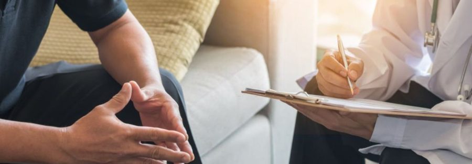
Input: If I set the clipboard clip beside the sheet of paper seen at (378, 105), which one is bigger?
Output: the sheet of paper
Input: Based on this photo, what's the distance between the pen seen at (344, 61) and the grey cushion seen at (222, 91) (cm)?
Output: 54 centimetres
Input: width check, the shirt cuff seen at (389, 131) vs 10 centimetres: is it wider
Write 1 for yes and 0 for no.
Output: 0
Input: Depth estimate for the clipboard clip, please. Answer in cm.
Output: 184 centimetres
